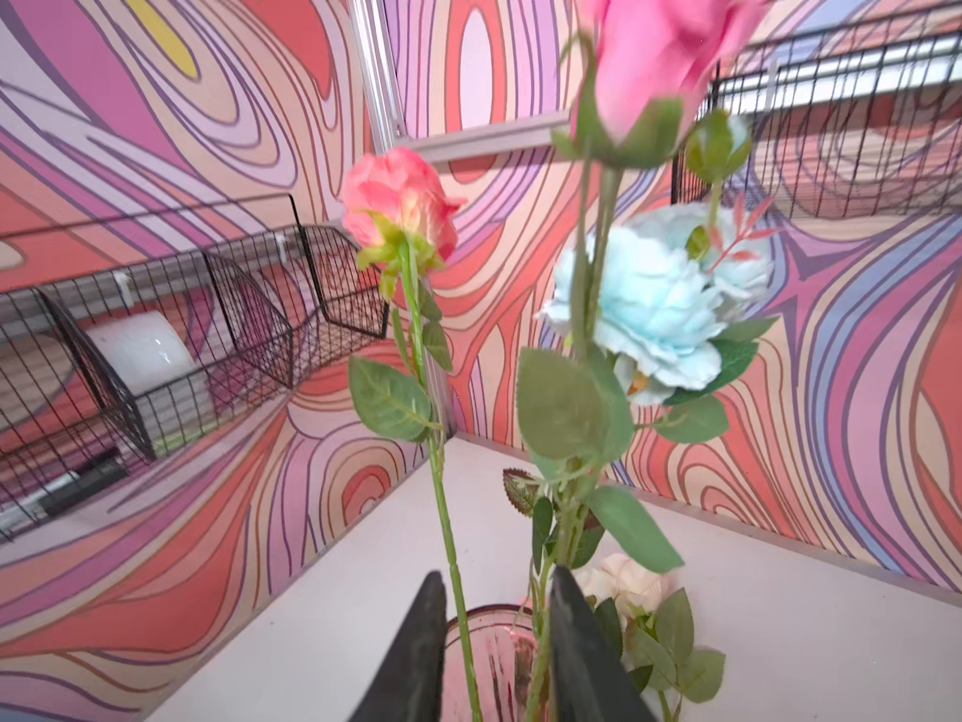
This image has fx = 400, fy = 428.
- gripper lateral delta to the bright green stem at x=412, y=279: left 4.5 centimeters
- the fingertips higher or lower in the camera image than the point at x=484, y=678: higher
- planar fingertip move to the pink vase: right 0.9 centimeters, down 13.5 centimeters
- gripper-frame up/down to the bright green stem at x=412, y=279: up 1.7 centimeters
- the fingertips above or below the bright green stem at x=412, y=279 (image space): below
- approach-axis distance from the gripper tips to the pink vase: 6.6 centimeters
